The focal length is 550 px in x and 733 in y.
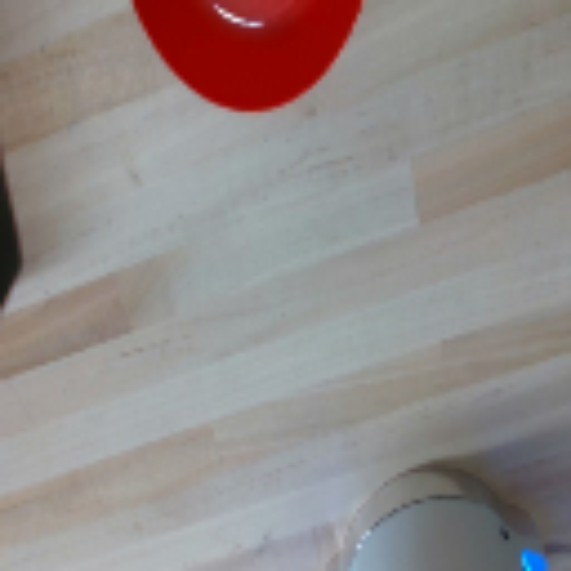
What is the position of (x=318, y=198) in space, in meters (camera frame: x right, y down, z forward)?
(0.018, -0.036, 0.306)

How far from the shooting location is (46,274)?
325mm

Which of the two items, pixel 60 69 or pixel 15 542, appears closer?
pixel 60 69

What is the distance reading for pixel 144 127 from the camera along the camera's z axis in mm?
294

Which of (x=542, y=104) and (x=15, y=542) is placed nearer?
(x=542, y=104)

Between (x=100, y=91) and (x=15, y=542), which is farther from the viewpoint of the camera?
(x=15, y=542)

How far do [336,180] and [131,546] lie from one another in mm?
250

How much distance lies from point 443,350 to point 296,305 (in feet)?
0.305

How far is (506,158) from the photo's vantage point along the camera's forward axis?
29.8 centimetres

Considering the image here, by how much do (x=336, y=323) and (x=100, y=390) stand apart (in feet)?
0.505

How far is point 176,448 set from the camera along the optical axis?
36.8 centimetres

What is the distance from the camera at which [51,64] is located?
0.284 metres

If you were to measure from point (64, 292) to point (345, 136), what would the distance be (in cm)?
17.9

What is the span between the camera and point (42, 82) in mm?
287

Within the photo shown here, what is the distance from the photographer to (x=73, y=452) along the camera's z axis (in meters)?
0.372

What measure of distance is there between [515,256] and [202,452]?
21.6 centimetres

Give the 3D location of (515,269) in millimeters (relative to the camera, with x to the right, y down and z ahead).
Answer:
(132, -6, 319)

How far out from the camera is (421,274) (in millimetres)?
322

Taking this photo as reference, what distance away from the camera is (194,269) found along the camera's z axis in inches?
12.73

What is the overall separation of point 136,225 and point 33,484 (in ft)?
0.553

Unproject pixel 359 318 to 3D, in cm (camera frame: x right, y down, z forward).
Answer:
(4.4, 1.6, 33.3)
